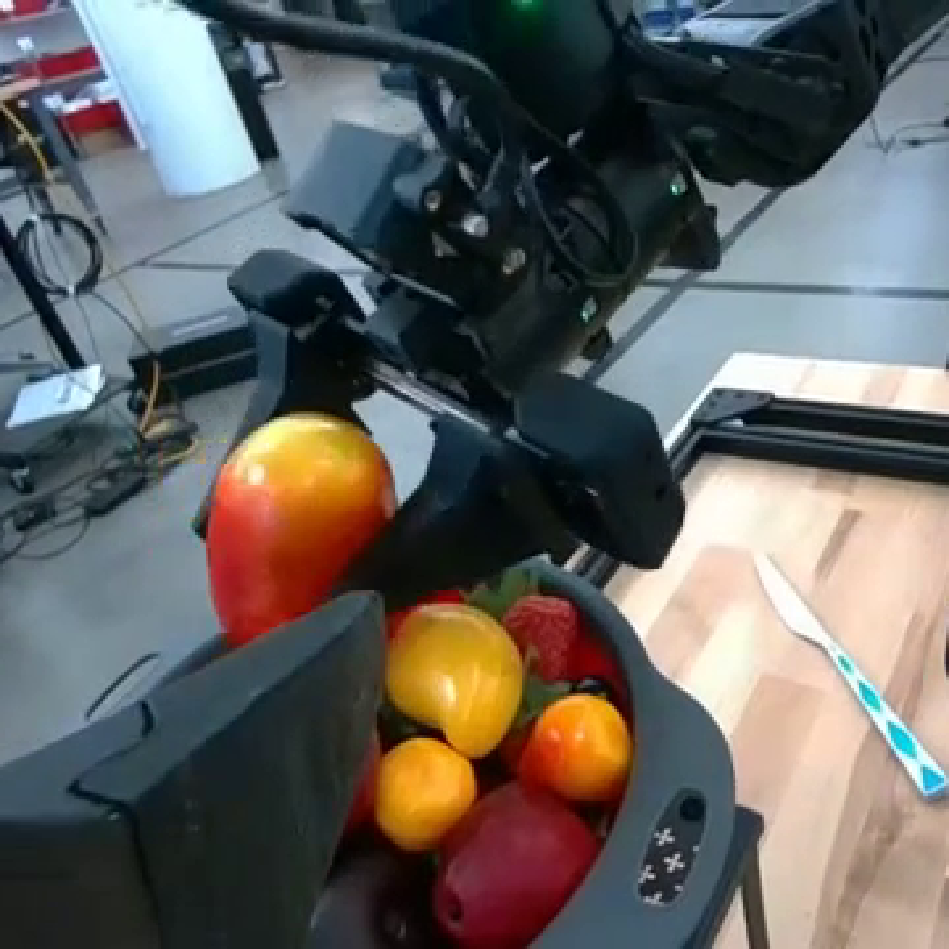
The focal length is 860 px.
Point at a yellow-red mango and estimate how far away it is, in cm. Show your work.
Location: (299, 517)
Opposite edges: (215, 610), (357, 427)
Apparent size = √((357 - 215)² + (610 - 427)²) = 232 px
True size ≈ 6.9 cm
Distance = focal length × true size / apparent size = 860 × 6.9 / 232 = 25.6 cm
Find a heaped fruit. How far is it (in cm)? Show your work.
Location: (494, 726)
Opposite edges: (430, 728), (483, 611)
Apparent size = √((483 - 430)² + (728 - 611)²) = 128 px
True size ≈ 4.0 cm
Distance = focal length × true size / apparent size = 860 × 4.0 / 128 = 26.9 cm
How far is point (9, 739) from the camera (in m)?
1.887
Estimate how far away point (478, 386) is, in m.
0.270
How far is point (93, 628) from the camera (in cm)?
216.1
